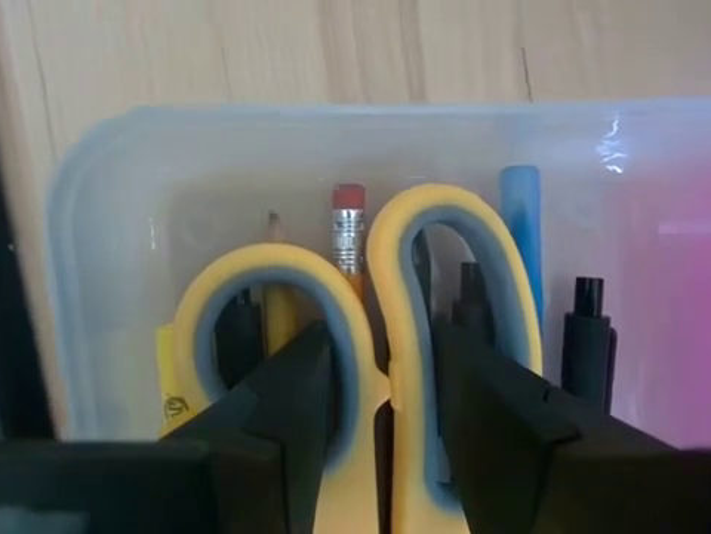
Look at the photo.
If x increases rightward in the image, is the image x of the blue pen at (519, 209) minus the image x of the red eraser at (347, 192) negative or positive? positive
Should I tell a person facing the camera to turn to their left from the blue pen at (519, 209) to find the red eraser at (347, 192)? no
